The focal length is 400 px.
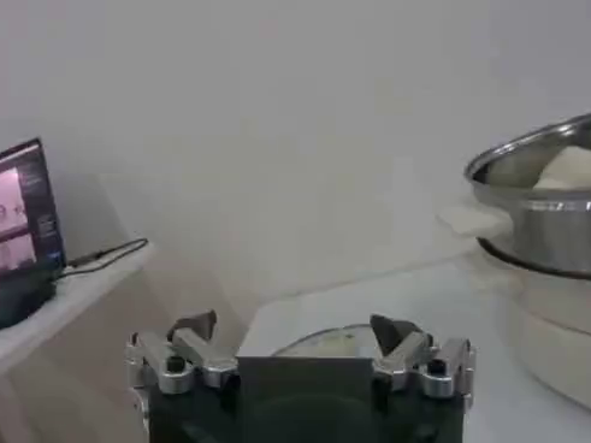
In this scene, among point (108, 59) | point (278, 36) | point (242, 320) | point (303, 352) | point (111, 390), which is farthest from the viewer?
point (111, 390)

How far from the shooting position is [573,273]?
1.047 ft

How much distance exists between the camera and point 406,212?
0.740m

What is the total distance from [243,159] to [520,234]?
1.732 ft

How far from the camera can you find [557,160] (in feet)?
1.517

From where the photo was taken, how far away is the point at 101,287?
565 mm

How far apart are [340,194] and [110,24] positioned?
544 mm

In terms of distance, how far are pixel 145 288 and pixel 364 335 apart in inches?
21.12

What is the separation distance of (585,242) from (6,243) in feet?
2.926

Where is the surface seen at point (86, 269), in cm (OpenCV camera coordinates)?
(-35.9, 8.2, 66.1)

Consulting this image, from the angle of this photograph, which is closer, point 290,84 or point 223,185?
point 290,84

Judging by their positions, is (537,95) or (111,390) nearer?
(537,95)

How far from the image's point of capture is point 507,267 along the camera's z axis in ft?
1.230

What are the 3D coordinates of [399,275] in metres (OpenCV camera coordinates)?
(0.193, 0.100, 0.753)

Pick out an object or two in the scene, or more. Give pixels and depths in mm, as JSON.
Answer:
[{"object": "baozi", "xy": [577, 166], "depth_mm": 445}, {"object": "steamer", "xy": [578, 228], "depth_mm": 301}]

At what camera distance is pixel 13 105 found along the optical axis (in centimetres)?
82.0

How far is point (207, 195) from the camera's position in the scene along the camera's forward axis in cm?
80.2

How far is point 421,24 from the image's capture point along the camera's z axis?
64.0cm
